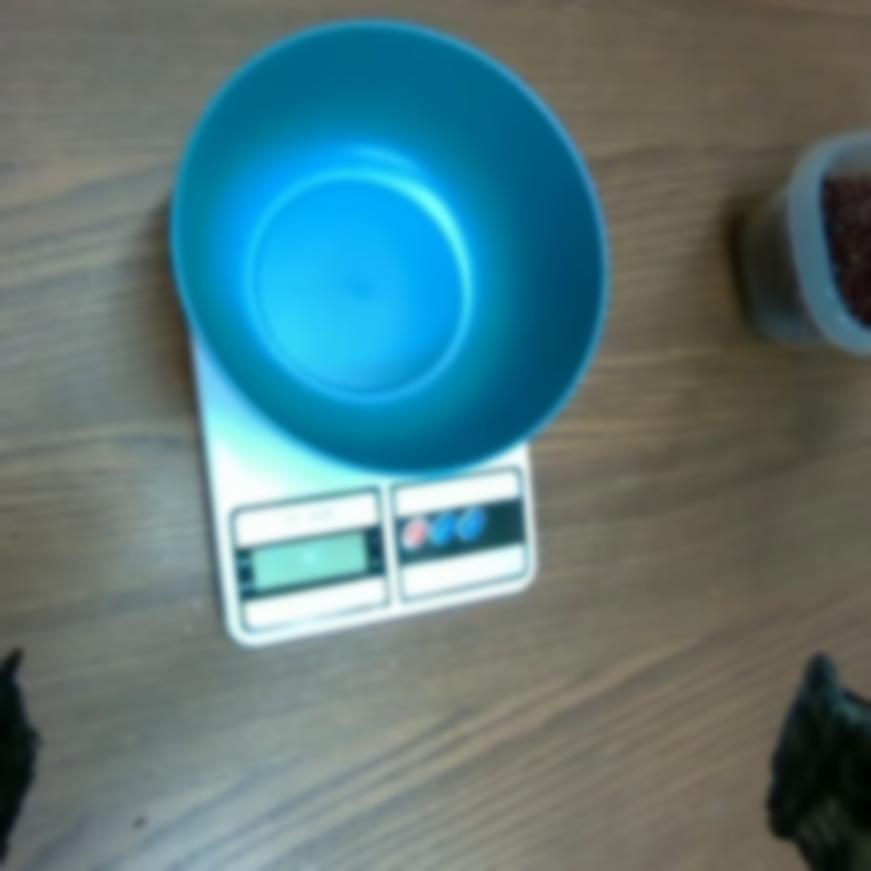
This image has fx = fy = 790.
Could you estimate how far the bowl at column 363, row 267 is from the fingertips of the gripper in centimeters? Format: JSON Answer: {"answer_cm": 27.3}
